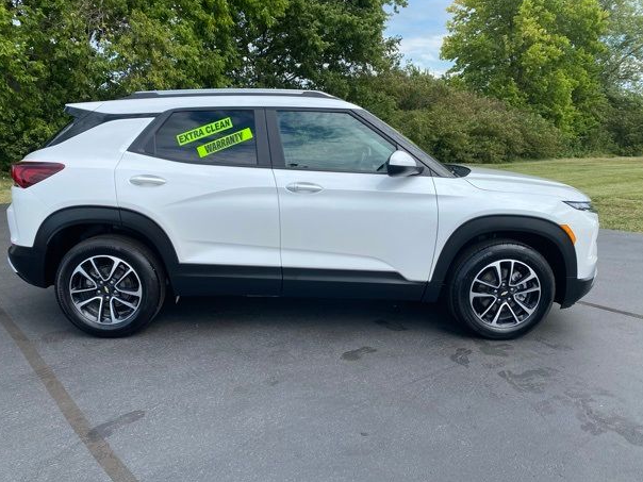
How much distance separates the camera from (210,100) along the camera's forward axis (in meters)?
4.00

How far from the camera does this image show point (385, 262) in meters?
3.89

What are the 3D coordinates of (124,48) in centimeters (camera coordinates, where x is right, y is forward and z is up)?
(-526, 1416, 513)

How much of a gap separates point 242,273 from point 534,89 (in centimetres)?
3921

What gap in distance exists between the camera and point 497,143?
2829 centimetres

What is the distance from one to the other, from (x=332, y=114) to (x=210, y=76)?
17.1m

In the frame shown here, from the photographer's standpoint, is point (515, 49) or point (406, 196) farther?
point (515, 49)

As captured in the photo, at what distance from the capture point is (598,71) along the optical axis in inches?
1618

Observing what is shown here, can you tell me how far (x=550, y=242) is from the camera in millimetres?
3942

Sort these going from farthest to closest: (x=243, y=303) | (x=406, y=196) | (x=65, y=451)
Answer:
(x=243, y=303)
(x=406, y=196)
(x=65, y=451)

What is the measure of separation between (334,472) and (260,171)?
2.15m

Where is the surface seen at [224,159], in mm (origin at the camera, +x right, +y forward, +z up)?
(-714, 3894, 600)

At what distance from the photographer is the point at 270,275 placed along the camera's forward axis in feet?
12.8

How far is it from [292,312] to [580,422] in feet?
7.79

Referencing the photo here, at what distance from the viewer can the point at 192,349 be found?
380 centimetres

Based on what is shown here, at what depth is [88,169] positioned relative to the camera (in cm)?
381

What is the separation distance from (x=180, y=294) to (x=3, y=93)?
43.1ft

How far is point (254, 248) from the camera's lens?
3.89m

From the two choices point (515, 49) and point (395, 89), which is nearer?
point (395, 89)

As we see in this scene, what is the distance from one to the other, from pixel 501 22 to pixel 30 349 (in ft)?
133

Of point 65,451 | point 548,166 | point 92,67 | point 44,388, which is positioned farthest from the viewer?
point 548,166

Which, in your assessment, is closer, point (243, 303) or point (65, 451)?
point (65, 451)

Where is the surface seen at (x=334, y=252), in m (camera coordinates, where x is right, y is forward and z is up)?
(0.10, 3.88, -0.09)
